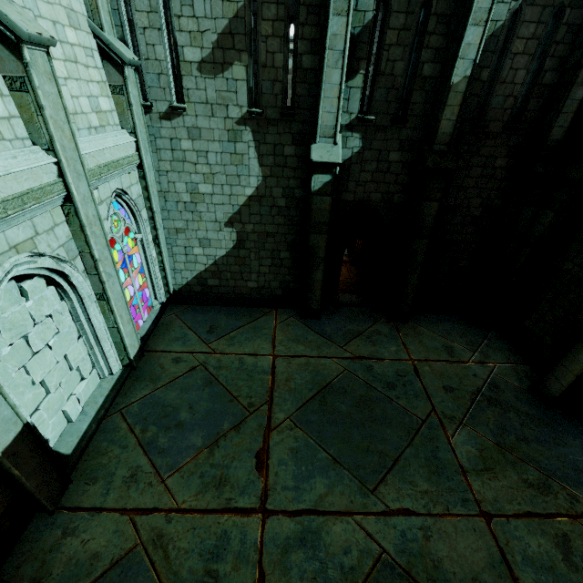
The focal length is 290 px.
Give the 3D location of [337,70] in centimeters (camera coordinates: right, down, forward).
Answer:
(113, -545, 719)

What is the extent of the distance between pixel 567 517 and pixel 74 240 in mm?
11327

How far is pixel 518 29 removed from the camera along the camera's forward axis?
7.13m

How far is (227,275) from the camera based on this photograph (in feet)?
34.4

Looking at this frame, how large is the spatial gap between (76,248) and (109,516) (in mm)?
5219

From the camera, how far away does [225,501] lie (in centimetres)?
562

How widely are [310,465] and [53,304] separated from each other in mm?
6318

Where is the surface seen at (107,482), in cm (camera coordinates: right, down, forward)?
(-365, 379, 579)

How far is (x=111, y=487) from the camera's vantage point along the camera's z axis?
5711 millimetres

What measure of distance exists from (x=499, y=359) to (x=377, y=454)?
5614 millimetres

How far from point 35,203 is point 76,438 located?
4938 millimetres

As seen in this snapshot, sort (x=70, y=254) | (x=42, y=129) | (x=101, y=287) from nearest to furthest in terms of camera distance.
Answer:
1. (x=42, y=129)
2. (x=70, y=254)
3. (x=101, y=287)

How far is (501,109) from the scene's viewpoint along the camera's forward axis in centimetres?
805

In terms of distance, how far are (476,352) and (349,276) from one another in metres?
5.61

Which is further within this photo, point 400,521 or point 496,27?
point 496,27

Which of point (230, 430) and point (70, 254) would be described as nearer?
point (70, 254)

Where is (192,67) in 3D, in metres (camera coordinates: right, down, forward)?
(-2.55, -5.76, 7.51)

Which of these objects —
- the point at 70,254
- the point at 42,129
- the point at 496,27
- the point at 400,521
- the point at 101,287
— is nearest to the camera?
the point at 42,129

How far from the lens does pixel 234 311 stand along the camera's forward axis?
416 inches

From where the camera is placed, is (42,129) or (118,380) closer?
(42,129)

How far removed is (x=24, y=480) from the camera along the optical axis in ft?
15.2

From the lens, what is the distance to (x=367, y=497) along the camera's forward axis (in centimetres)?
580

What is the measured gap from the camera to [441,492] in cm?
596
